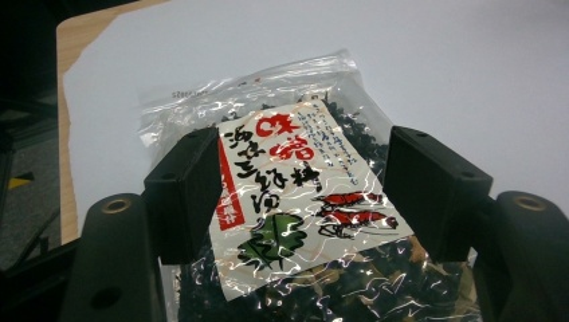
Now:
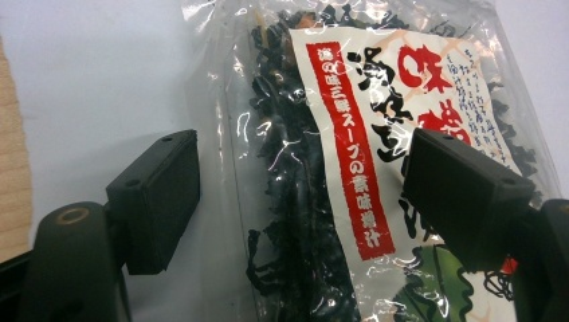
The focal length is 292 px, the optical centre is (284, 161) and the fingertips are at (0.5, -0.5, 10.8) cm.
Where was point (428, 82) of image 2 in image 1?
[279, 130]
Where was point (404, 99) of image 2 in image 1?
[259, 144]
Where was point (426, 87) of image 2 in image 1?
[276, 133]
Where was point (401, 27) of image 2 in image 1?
[261, 109]
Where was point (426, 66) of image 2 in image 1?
[277, 123]
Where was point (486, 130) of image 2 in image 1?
[332, 143]
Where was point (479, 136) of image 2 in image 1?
[324, 147]
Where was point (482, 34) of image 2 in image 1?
[335, 91]
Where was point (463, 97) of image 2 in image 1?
[311, 130]
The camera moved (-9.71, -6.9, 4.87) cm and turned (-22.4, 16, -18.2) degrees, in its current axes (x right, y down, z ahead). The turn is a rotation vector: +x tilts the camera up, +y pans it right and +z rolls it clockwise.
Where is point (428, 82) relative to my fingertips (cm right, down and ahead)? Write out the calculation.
Same point in image 1: (279, 130)
Lens distortion: small
With the camera's turn undone = (279, 130) rotated by (22.4, -16, 18.2) degrees = (221, -15)
Shift in x = 221 - 428 = -207 px
Pixels from centre = 221 - 284 = -63 px
Depth = (focal length * move right - pixels from centre * move ahead) / shift = (292 * (-9.71) - (-63) * 4.87) / (-207) = (-2835.32 - (-306.81)) / (-207) = -2528.51 / (-207) = 12.2 cm
Right of the camera = (x - centre x) * depth / focal length = (428 - 284) * 12.2 / 292 = 6.0 cm
Down from the camera = (y - centre y) * depth / focal length = (82 - 161) * 12.2 / 292 = -3.3 cm
From the fingertips = (right, down, depth) - fingertips = (6.0, -3.3, 12.2) - (0.5, -0.5, 10.8) = (5.5, -2.8, 1.4) cm
Would closing now pinch that exact spot? no
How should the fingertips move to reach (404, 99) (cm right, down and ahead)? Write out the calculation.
Same point in image 1: (259, 144)
Lens distortion: small
With the camera's turn undone = (259, 144) rotated by (22.4, -16, 18.2) degrees = (193, -7)
Shift in x = 193 - 404 = -211 px
Pixels from centre = 193 - 284 = -91 px
Depth = (focal length * move right - pixels from centre * move ahead) / shift = (292 * (-9.71) - (-91) * 4.87) / (-211) = (-2835.32 - (-443.17)) / (-211) = -2392.15 / (-211) = 11.3 cm
Right of the camera = (x - centre x) * depth / focal length = (404 - 284) * 11.3 / 292 = 4.6 cm
Down from the camera = (y - centre y) * depth / focal length = (99 - 161) * 11.3 / 292 = -2.4 cm
From the fingertips = (right, down, depth) - fingertips = (4.6, -2.4, 11.3) - (0.5, -0.5, 10.8) = (4.1, -1.9, 0.5) cm
Would closing now pinch that exact spot? maybe
